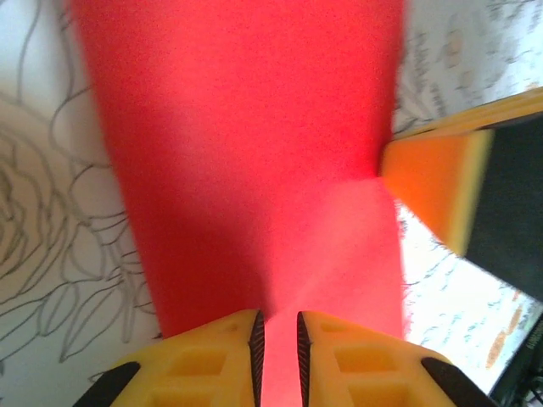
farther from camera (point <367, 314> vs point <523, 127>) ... Point <367, 314>.
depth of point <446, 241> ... 0.09 m.
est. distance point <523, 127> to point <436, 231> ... 0.03 m.
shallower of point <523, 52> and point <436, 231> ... Point <436, 231>.
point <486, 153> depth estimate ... 0.08 m.
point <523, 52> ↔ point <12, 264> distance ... 0.23 m.
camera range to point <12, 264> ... 0.06 m.
